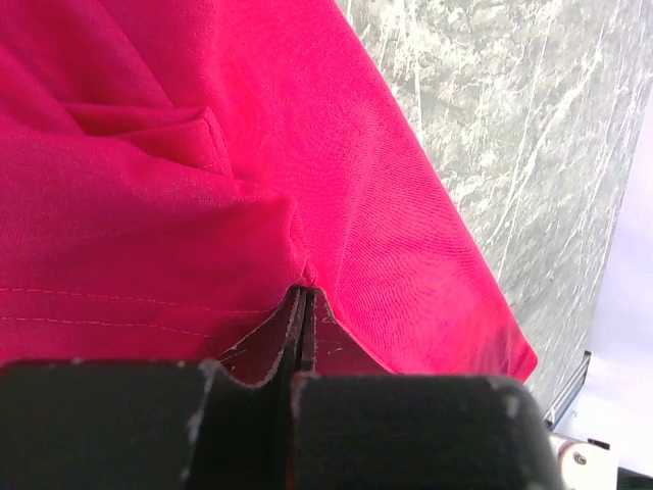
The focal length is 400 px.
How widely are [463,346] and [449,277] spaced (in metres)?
0.08

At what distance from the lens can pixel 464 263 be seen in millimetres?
275

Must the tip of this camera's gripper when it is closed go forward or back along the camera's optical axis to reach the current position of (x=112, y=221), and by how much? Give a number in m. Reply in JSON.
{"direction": "back", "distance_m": 0.036}

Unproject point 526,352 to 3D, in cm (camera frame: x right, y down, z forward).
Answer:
(21.7, 11.3, 42.5)

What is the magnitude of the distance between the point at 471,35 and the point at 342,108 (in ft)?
0.38

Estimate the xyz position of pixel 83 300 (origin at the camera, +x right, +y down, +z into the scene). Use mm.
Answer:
(-72, 16, 118)

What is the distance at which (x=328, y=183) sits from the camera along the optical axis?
0.17 m

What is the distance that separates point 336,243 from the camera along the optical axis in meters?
0.18

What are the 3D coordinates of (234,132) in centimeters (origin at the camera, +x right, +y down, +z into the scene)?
(-3.1, -3.9, 13.6)

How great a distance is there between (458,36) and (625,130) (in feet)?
1.38

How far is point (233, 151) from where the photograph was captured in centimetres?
13.7

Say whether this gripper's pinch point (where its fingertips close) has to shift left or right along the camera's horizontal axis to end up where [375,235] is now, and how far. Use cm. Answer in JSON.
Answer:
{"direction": "right", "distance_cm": 3.2}

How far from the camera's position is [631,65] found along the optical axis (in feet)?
1.45

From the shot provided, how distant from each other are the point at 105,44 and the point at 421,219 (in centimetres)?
16.7

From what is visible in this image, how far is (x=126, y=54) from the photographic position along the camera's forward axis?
0.356 ft

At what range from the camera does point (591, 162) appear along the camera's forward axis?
438 millimetres

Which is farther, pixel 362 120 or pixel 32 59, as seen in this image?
pixel 362 120

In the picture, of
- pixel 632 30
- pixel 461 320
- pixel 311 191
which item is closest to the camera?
pixel 311 191

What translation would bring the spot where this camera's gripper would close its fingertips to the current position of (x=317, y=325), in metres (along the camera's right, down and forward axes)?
(0.004, 0.002, -0.047)

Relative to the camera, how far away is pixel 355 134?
0.17 m

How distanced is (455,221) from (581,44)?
0.22 meters

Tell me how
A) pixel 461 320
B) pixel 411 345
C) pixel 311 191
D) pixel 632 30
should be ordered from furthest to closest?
pixel 632 30, pixel 461 320, pixel 411 345, pixel 311 191

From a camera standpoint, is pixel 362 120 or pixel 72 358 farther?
pixel 362 120

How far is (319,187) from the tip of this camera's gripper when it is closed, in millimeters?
46

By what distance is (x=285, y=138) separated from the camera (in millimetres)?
151

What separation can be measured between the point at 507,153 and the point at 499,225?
0.184 feet

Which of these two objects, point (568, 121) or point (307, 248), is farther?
point (568, 121)
